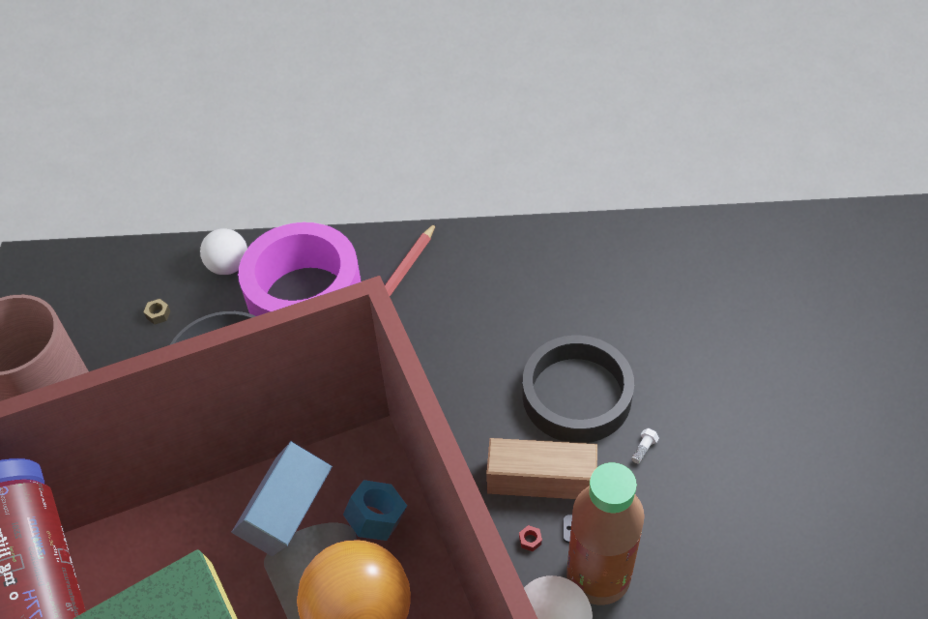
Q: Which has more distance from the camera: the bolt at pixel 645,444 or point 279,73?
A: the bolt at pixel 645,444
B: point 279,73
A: B
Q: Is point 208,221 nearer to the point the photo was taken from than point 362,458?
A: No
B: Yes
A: A
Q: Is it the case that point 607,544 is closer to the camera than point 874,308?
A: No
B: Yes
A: B
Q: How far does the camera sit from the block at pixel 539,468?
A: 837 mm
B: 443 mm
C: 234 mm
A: A
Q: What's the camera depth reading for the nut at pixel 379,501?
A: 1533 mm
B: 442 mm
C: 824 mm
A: C
